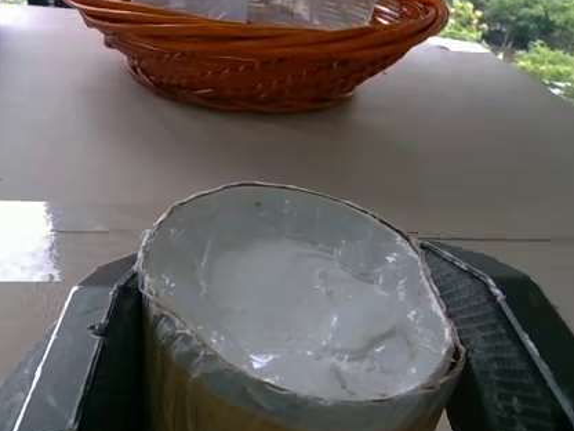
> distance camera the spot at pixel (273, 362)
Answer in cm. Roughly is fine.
7
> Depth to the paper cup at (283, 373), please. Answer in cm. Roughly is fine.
7
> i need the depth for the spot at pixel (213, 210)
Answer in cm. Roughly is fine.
10
